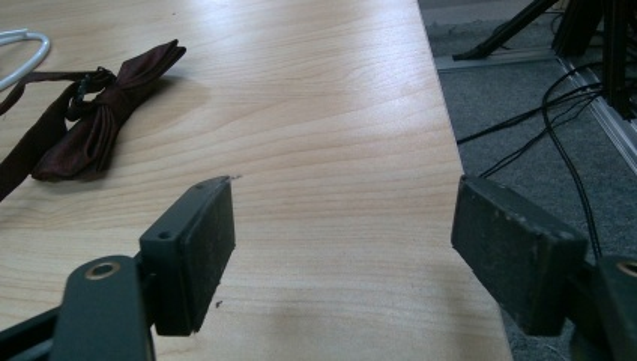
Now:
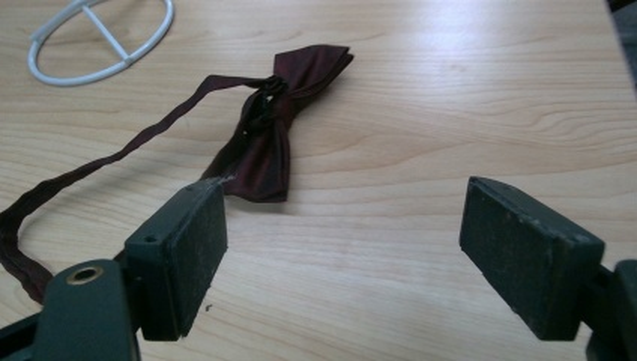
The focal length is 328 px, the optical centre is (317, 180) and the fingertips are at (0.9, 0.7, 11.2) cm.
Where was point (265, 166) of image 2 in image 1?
[85, 147]
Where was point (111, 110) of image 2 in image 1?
out of view
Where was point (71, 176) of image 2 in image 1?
out of view
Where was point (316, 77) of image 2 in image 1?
[150, 70]
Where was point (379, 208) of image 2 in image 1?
[192, 167]
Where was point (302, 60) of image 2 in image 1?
[140, 58]
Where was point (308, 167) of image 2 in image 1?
[136, 147]
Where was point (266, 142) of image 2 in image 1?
[89, 126]
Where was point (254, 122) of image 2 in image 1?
[69, 107]
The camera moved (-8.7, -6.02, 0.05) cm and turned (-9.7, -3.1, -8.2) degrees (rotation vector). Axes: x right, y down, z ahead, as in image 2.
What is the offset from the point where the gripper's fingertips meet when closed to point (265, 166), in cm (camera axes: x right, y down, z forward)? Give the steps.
Same point in image 1: (85, 147)
Lens distortion: small
With the camera's turn undone = (85, 147) rotated by (9.7, 3.1, 8.2) degrees = (113, 60)
Disparity in x = 113 - 265 = -152 px
Pixels from centre = 113 - 317 = -204 px
Depth = (focal length * move right - pixels from centre * move ahead) / disparity = (328 * (-8.7) - (-204) * 0.05) / (-152) = (-2853.6 - (-10.2)) / (-152) = -2843.4 / (-152) = 18.7 cm
Right of the camera = (x - centre x) * depth / focal length = (265 - 317) * 18.7 / 328 = -3.0 cm
Down from the camera = (y - centre y) * depth / focal length = (166 - 180) * 18.7 / 328 = -0.8 cm
Offset = (right, down, depth) - fingertips = (-3.0, -0.8, 18.7) - (0.9, 0.7, 11.2) = (-3.9, -1.5, 7.5) cm
Between the fingers? no
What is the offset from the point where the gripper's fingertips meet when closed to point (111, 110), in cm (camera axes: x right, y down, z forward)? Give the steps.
Same point in image 1: out of view, so can't triangulate
Estimated depth ≈ 24.5 cm
Right of the camera ≈ -15.6 cm
Down from the camera ≈ -5.3 cm
Offset = (right, down, depth) - fingertips = (-15.6, -5.3, 24.5) - (0.9, 0.7, 11.2) = (-16.5, -6.0, 13.3) cm
Between the fingers? no
